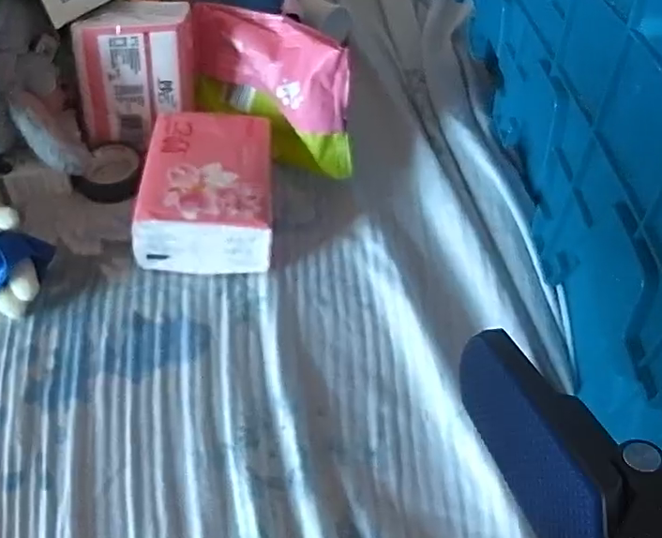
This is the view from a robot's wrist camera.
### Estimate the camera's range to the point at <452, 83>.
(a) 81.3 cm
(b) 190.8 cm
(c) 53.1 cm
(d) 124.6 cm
(c) 53.1 cm

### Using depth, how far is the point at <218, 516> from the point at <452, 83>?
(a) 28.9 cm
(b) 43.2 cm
(b) 43.2 cm

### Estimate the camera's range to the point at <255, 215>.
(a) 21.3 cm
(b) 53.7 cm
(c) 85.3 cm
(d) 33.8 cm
(d) 33.8 cm

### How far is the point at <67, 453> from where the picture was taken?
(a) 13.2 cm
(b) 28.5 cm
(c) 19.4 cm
(b) 28.5 cm

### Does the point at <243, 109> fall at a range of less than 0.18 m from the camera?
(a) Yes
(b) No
(b) No

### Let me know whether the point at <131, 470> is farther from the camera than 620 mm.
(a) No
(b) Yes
(a) No

